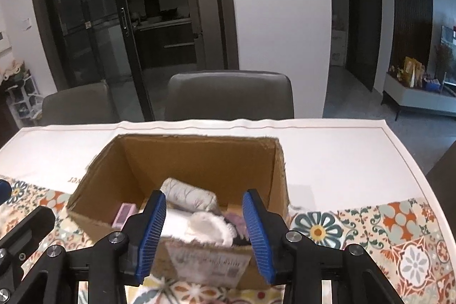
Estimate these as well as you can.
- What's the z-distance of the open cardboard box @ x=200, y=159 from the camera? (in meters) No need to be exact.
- 0.30 meters
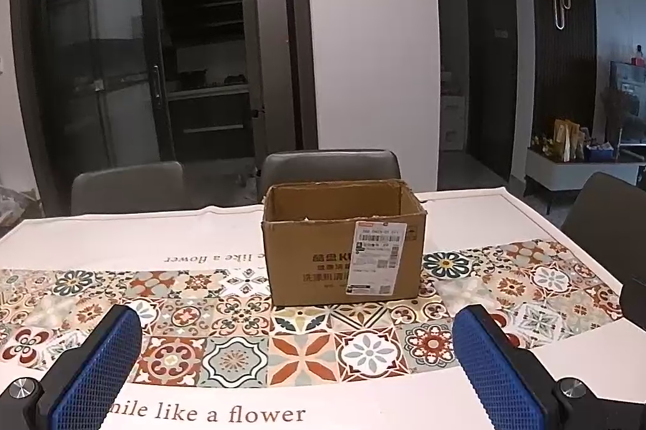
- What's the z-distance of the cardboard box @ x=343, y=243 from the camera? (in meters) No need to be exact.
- 0.53 meters
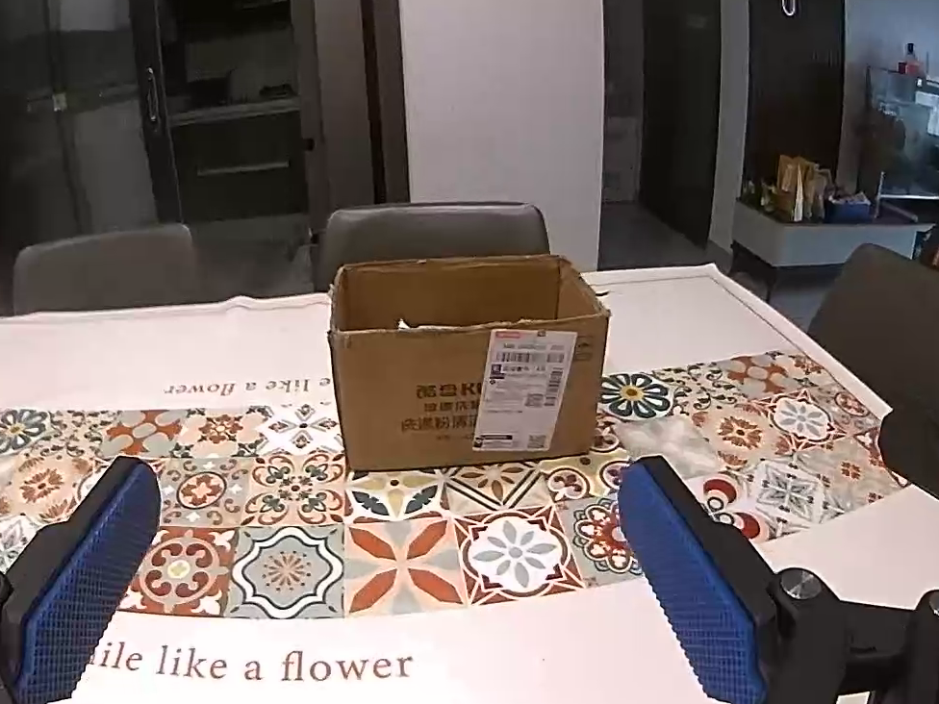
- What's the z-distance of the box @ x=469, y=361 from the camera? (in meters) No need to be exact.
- 0.47 meters
